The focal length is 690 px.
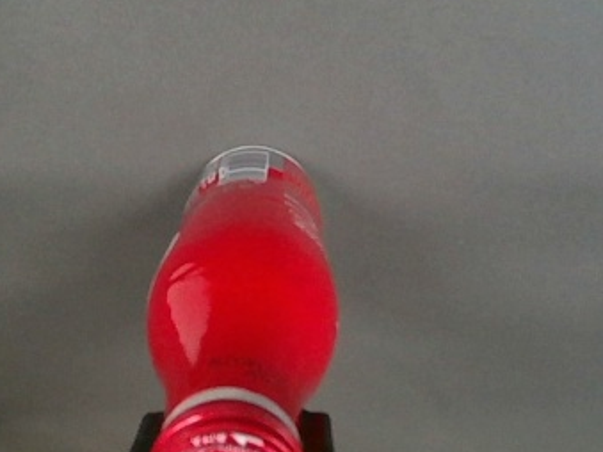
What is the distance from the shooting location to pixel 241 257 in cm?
17.4

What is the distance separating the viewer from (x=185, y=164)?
10.80 inches

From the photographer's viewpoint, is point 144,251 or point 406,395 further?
point 406,395

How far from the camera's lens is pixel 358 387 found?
309mm

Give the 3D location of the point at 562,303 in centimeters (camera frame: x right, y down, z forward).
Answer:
(11.4, 3.4, 30.5)

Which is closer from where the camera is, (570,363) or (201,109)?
(201,109)

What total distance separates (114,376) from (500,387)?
17.3 centimetres

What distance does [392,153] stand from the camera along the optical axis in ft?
0.918

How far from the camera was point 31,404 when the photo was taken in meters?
0.299

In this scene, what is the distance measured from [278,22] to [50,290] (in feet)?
0.476

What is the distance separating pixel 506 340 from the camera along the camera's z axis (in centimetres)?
30.8

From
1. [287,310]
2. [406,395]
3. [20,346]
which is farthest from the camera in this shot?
[406,395]

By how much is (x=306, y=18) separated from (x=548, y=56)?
0.319 feet

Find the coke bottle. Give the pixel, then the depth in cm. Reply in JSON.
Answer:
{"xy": [241, 322], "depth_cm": 15.8}

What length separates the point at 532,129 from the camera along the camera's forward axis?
282 millimetres

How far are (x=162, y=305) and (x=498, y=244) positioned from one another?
0.171m

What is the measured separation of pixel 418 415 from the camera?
0.315m

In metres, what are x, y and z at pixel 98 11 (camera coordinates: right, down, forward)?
(-0.077, -0.082, 0.256)
